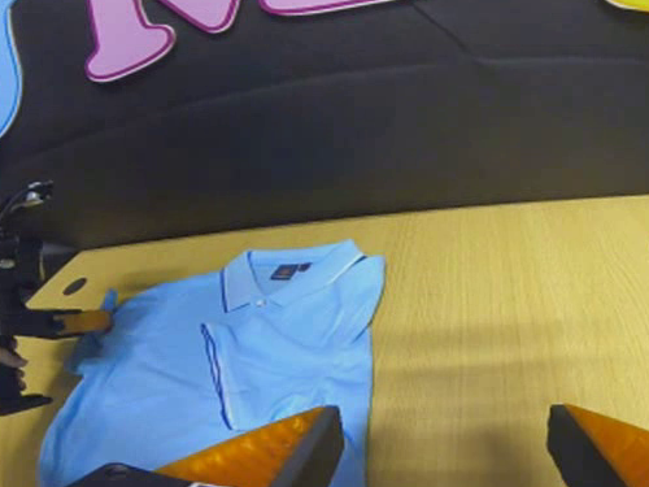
**Which is closest to the camera between the table seen at (645,347) and the spot at pixel (309,430)?**
Between the table seen at (645,347) and the spot at pixel (309,430), the lens is nearest to the spot at pixel (309,430).

**i need the depth for the spot at pixel (194,162)
Give it in mm.**
The image puts the spot at pixel (194,162) at a depth of 512 mm.

**From the camera's point of view, how much farther is the spot at pixel (580,170) than the spot at pixel (495,33)? Give it in mm.**
From the camera, the spot at pixel (580,170) is more distant than the spot at pixel (495,33) by 93 mm.

**If I'm looking through this camera, how far away is the spot at pixel (488,109)? Give it in mm.**
The spot at pixel (488,109) lies at roughly 387 mm from the camera.

**From the camera's point of view, which is nearer: the spot at pixel (504,486) or the spot at pixel (223,199)?**
From the camera's viewpoint, the closer of the spot at pixel (504,486) and the spot at pixel (223,199) is the spot at pixel (504,486).

**Please estimate how far the spot at pixel (194,162) lies from the spot at pixel (488,109). Give it in mm.**
Between the spot at pixel (194,162) and the spot at pixel (488,109), the distance is 363 mm.

